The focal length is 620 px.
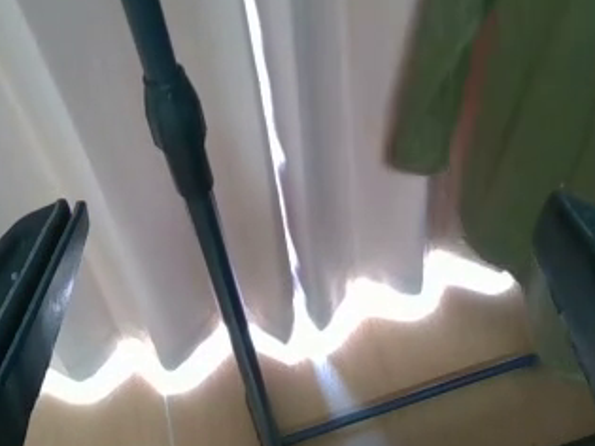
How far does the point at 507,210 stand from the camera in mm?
662

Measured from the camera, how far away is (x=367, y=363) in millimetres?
1135

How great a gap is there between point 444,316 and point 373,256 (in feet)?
0.70

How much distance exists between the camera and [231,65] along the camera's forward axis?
67.2cm

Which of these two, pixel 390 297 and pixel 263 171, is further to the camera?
pixel 390 297

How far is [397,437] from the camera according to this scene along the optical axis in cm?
104.8

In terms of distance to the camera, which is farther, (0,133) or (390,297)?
(390,297)

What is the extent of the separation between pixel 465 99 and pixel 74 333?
74.9 centimetres

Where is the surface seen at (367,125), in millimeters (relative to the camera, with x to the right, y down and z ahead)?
(88, -125, 803)

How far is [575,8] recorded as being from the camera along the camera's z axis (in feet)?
1.55

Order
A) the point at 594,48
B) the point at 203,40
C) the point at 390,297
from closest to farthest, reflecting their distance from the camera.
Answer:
the point at 594,48 → the point at 203,40 → the point at 390,297

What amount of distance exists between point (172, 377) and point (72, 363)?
0.613ft

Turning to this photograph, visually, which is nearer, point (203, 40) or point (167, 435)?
point (203, 40)

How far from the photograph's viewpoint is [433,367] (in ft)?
3.67

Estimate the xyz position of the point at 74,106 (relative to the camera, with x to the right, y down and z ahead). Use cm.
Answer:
(-24.7, -12.9, 66.9)

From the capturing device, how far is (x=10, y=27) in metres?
0.58

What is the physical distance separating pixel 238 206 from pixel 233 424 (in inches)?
18.00

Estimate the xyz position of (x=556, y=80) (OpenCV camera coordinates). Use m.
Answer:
(0.213, -0.118, 0.522)

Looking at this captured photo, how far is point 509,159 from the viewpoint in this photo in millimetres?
614

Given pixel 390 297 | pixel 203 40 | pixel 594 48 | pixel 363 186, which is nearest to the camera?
pixel 594 48

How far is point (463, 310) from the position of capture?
3.879 feet

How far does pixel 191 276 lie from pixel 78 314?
20.2cm

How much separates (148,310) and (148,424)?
0.26 m
